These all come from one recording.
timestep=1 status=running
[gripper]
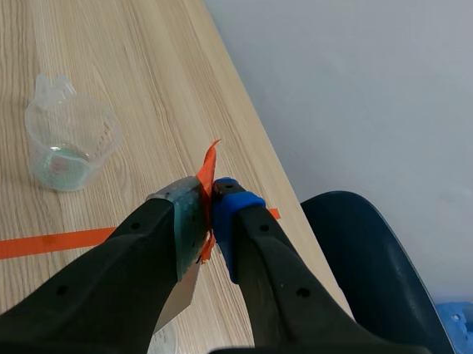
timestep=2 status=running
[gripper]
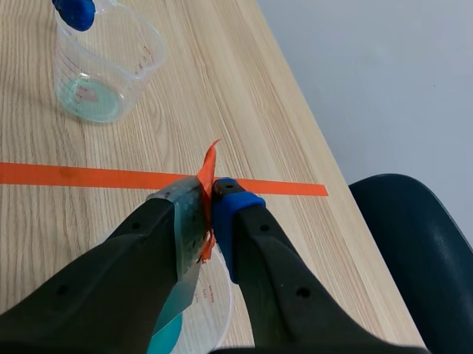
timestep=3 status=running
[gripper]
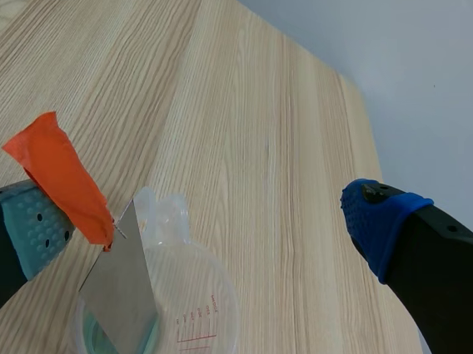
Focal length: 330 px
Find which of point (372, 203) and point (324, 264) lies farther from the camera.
point (324, 264)
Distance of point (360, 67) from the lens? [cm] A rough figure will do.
approx. 68 cm
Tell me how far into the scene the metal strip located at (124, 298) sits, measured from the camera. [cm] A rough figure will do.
approx. 16 cm
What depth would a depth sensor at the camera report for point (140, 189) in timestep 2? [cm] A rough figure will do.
approx. 31 cm
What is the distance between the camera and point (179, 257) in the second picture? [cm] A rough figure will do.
approx. 11 cm
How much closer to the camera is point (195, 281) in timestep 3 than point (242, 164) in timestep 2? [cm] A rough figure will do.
20 cm
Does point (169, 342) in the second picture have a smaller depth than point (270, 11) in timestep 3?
yes
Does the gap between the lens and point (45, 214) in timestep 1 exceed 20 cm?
yes
